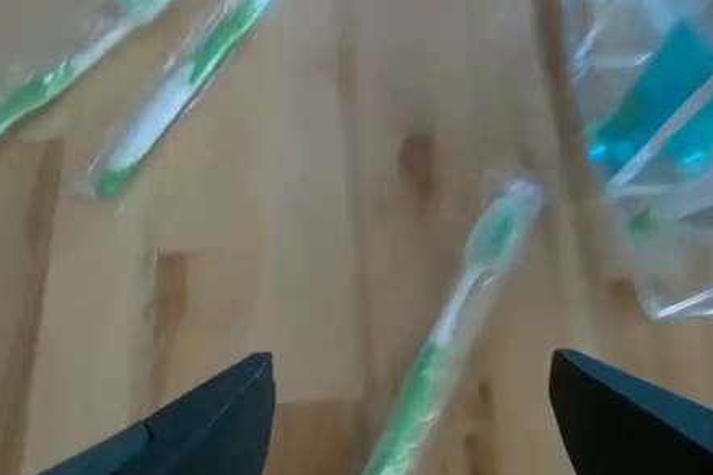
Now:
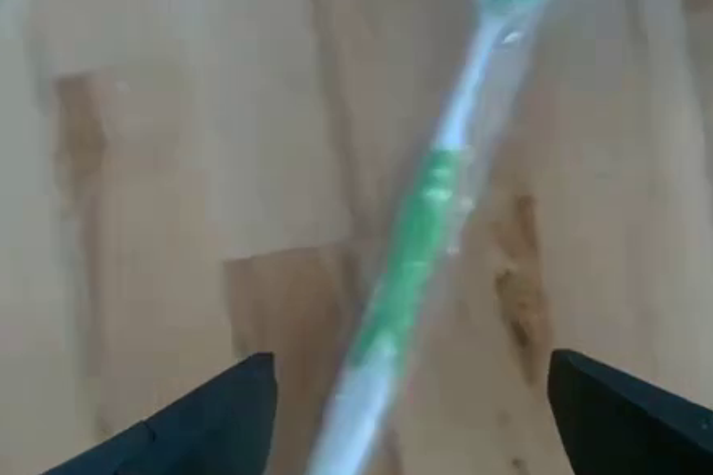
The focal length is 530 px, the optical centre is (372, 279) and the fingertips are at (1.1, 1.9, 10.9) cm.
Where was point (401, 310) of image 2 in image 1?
[401, 451]
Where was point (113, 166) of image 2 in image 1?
[188, 325]
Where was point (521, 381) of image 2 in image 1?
out of view
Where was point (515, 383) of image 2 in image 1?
out of view
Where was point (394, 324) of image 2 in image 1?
[395, 461]
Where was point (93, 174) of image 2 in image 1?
[170, 328]
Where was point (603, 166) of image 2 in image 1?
[538, 369]
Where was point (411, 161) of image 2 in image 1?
[412, 351]
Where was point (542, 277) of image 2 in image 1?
[497, 440]
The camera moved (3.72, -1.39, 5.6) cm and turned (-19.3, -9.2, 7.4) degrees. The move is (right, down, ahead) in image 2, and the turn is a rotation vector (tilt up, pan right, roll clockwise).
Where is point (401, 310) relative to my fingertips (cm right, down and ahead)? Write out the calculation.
Match in image 1: (401, 451)
Lens distortion: small
With the camera's turn undone = (401, 451) rotated by (19.3, 9.2, -7.4) degrees = (495, 258)
Parallax in x = 495 − 401 = 94 px
Pixels from centre = 495 − 372 = 123 px
Depth = (focal length × move right − pixels from centre × move ahead) ÷ parallax = (530 × 3.72 − 123 × 5.6) ÷ 94 = (1971.6 − 688.8) ÷ 94 = 1282.8 ÷ 94 = 13.6 cm
Right of the camera = (x − centre x) × depth ÷ focal length = (401 − 372) × 13.6 ÷ 530 = 0.7 cm
Down from the camera = (y − centre y) × depth ÷ focal length = (310 − 279) × 13.6 ÷ 530 = 0.8 cm
From the fingertips = (right, down, depth) − fingertips = (0.7, 0.8, 13.6) − (1.1, 1.9, 10.9) = (-0.4, -1.1, 2.7) cm
Would the fingertips close on that exact spot? no
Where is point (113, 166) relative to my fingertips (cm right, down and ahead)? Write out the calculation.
Match in image 1: (188, 325)
Lens distortion: small
With the camera's turn undone = (188, 325) rotated by (19.3, 9.2, -7.4) degrees = (272, 163)
Parallax in x = 272 − 113 = 159 px
Pixels from centre = 272 − 372 = -100 px
Depth = (focal length × move right − pixels from centre × move ahead) ÷ parallax = (530 × 3.72 − (-100) × 5.6) ÷ 159 = (1971.6 − (-560)) ÷ 159 = 2531.6 ÷ 159 = 15.9 cm
Right of the camera = (x − centre x) × depth ÷ focal length = (113 − 372) × 15.9 ÷ 530 = -7.8 cm
Down from the camera = (y − centre y) × depth ÷ focal length = (166 − 279) × 15.9 ÷ 530 = -3.4 cm
From the fingertips = (right, down, depth) − fingertips = (-7.8, -3.4, 15.9) − (1.1, 1.9, 10.9) = (-8.9, -5.3, 5.0) cm
Would the fingertips close on that exact spot? no
